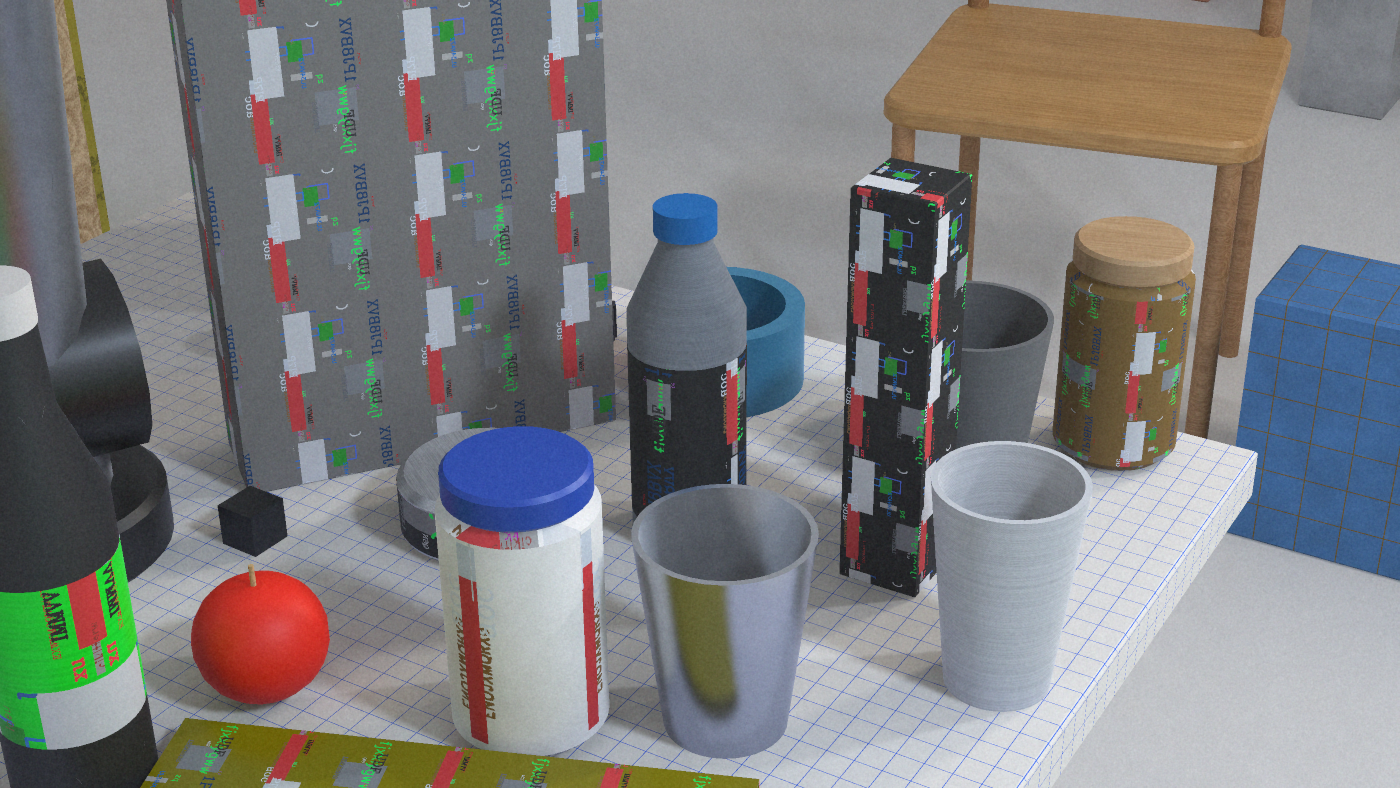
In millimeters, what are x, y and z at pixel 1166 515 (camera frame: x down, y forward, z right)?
(62, 1015, 237)

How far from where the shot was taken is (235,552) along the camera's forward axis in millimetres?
993

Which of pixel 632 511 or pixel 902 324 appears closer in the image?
pixel 902 324

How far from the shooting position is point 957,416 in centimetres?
94.3

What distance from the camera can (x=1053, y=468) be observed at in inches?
34.19

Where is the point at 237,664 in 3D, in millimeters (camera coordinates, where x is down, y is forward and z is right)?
(116, 854, -198)

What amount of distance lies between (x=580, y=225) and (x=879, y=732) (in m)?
0.326

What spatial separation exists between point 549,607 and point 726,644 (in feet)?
0.240

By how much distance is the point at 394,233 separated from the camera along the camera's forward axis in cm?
100.5

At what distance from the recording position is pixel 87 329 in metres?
0.925

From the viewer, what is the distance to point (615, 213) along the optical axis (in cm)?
322.6

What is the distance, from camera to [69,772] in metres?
0.802

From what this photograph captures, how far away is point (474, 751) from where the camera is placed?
0.838m

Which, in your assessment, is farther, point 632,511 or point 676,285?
point 632,511

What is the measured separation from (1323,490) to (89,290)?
1.683 metres

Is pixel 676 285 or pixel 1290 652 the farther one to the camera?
pixel 1290 652

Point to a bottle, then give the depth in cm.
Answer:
[686, 359], 93.1 cm

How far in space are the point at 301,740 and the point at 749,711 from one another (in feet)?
0.623
